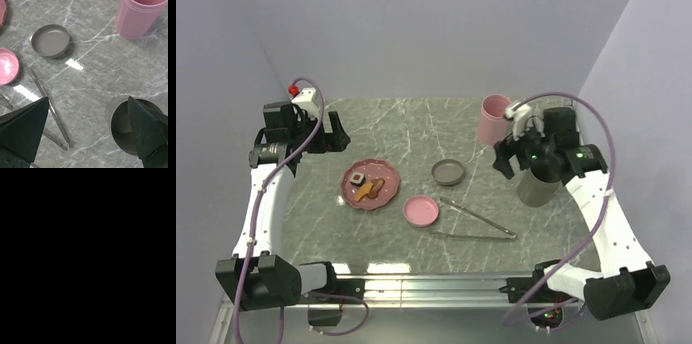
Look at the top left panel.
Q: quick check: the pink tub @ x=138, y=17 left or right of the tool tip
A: right
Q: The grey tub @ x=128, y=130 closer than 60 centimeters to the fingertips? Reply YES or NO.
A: YES
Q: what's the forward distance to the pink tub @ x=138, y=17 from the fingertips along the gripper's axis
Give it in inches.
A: 8.7 inches
